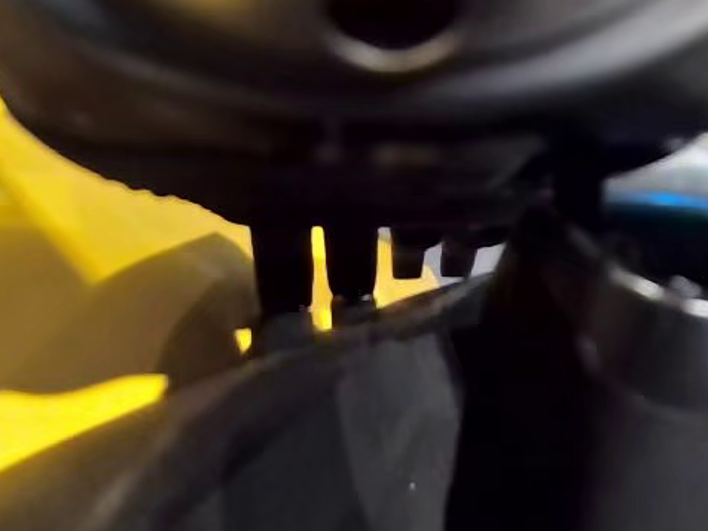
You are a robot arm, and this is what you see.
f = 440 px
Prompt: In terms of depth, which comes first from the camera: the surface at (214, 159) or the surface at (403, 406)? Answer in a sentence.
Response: The surface at (214, 159) is in front.

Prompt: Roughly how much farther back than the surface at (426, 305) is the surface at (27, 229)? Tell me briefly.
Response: Close to 5 centimetres.

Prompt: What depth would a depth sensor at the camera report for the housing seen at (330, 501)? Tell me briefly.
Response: Depth: 7 centimetres.

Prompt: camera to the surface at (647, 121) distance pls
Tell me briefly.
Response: Estimated at 5 centimetres.

